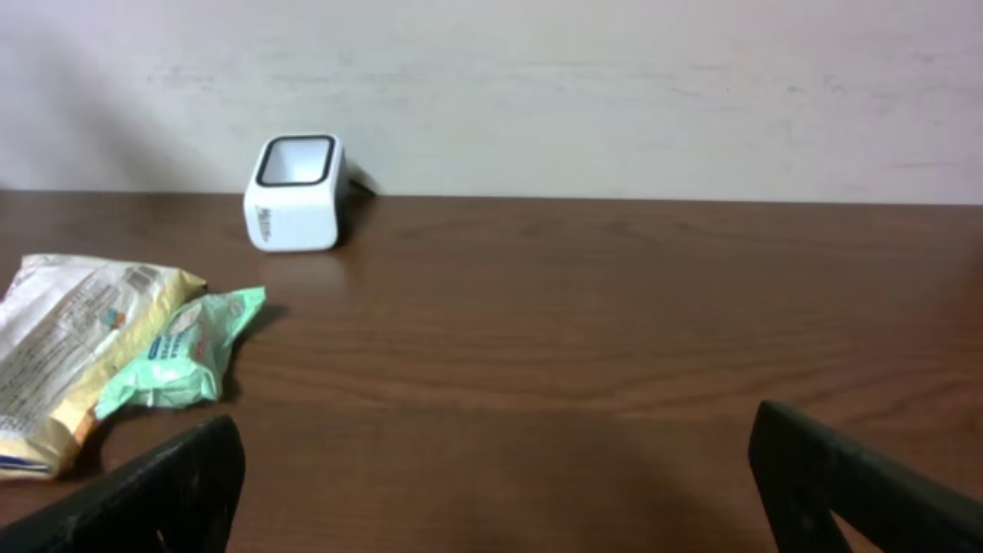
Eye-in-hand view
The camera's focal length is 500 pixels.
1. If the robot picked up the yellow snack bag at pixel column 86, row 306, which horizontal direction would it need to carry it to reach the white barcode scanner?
right
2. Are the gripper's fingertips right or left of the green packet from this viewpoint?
right
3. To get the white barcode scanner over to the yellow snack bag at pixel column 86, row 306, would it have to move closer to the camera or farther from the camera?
closer
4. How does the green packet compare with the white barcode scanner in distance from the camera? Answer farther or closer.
closer
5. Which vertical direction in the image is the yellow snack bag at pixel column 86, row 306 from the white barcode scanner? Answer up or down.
down
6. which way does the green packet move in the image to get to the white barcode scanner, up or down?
up
